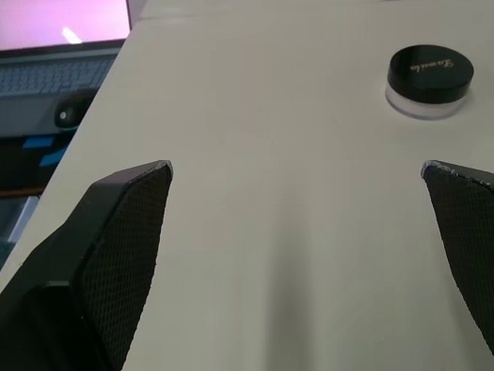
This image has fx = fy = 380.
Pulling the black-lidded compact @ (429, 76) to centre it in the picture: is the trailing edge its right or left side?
right
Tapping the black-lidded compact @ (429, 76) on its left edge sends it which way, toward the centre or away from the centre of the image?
away from the centre
